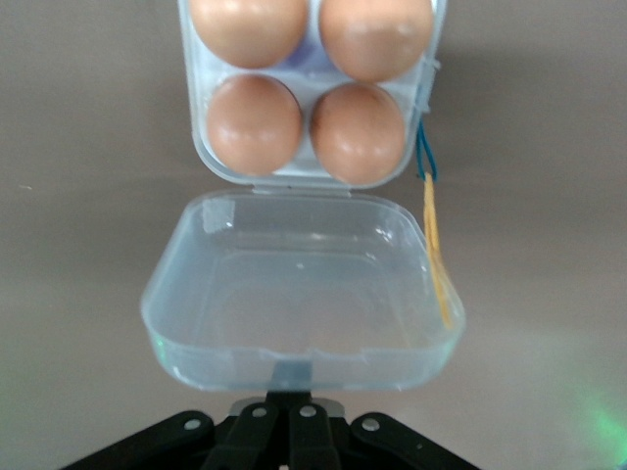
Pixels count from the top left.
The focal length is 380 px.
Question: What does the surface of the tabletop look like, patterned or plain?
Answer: Plain, with no pattern

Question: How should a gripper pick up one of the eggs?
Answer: Gently, with a light grip

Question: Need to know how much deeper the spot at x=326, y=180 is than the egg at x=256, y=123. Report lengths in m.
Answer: ~0.040 m

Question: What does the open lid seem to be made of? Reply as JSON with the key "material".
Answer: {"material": "plastic"}

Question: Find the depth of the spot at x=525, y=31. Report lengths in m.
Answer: ~0.180 m

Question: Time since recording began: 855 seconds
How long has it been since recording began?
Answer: 855 seconds

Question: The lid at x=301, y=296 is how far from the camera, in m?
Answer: ~0.207 m

